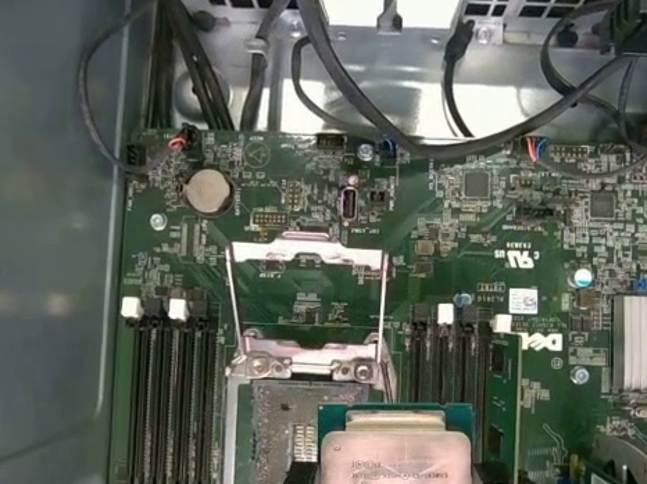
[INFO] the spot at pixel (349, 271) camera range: 25.1 cm
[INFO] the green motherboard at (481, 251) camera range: 24.7 cm
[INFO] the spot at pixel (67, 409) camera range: 22.1 cm
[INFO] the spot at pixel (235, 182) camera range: 26.1 cm
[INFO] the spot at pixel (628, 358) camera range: 22.5 cm
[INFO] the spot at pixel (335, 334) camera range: 24.8 cm
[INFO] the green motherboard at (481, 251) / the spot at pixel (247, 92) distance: 13.9 cm
